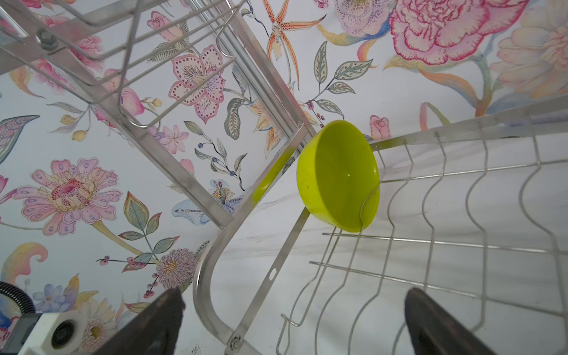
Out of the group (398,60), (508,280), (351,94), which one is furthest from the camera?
(351,94)

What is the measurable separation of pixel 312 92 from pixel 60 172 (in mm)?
542

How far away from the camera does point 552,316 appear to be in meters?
0.156

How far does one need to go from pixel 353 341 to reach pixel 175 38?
641 mm

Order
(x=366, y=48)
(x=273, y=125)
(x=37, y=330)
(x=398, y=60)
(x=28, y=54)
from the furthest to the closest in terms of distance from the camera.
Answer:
(x=273, y=125), (x=366, y=48), (x=398, y=60), (x=37, y=330), (x=28, y=54)

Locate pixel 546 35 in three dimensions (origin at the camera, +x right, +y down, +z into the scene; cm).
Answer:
(28.1, -14.3, 23.2)

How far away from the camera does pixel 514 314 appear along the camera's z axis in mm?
169

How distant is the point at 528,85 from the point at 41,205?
798mm

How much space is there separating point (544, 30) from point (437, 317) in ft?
1.100

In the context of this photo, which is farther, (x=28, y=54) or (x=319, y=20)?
(x=319, y=20)

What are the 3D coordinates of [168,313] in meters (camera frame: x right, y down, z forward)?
(-0.043, 0.048, 0.089)

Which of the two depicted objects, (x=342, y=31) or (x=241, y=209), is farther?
(x=342, y=31)

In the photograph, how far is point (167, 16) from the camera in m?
0.530

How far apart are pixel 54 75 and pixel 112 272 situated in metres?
0.387

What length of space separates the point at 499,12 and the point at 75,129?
70.0cm

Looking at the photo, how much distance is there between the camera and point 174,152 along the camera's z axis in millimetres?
558

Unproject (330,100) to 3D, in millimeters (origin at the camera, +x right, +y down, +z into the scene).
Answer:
(106, -166, 514)

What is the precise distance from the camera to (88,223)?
488 mm

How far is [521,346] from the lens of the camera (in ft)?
0.512

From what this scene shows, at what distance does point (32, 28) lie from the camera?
0.480 feet

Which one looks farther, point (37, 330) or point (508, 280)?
point (37, 330)

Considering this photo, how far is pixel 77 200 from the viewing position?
47.7 centimetres

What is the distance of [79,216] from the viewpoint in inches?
18.89
